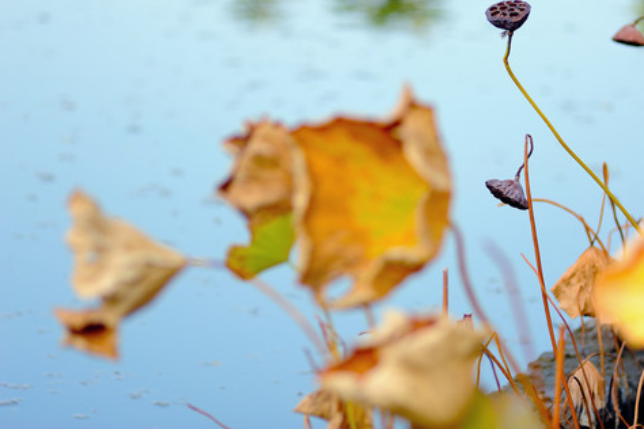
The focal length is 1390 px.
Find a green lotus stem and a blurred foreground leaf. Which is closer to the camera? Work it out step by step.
Green lotus stem: at (563, 141), depth ≈ 270.7 cm
Blurred foreground leaf: at (110, 274), depth ≈ 168.8 cm
Comparison: 168.8 < 270.7
Closer: blurred foreground leaf
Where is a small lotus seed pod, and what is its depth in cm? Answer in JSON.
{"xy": [508, 14], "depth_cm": 254.2}
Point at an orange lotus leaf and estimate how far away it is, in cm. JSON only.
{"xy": [371, 202], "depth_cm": 171.7}
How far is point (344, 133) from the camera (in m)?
1.701
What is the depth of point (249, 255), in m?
1.895
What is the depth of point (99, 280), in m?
1.681
